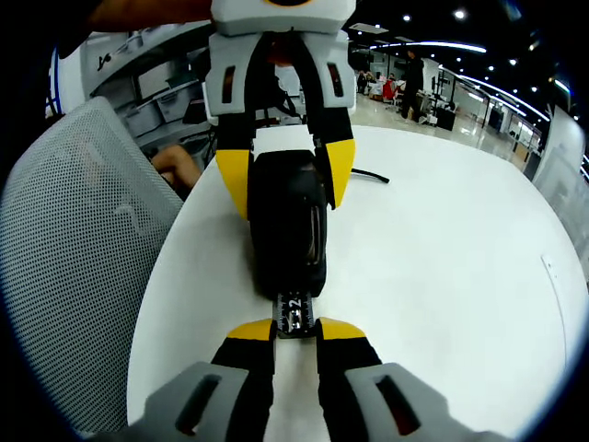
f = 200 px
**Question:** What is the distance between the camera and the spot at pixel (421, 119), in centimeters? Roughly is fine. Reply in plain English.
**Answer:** From the lens, the spot at pixel (421, 119) is about 305cm away.

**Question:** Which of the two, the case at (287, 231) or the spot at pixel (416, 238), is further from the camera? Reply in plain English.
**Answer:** Of the case at (287, 231) and the spot at pixel (416, 238), the camera is farther from the spot at pixel (416, 238).

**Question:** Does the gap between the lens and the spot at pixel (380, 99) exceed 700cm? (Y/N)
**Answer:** N

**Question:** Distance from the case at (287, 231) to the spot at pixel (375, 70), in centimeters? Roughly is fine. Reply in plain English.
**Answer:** The straight-line distance between the spot at pixel (375, 70) and the case at (287, 231) is 628cm.

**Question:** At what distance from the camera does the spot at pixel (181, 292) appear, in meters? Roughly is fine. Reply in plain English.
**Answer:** Looking through the camera, the spot at pixel (181, 292) is about 0.14m away.

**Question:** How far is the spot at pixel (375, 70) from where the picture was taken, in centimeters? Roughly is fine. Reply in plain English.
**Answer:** In this image, the depth of the spot at pixel (375, 70) is roughly 388cm.

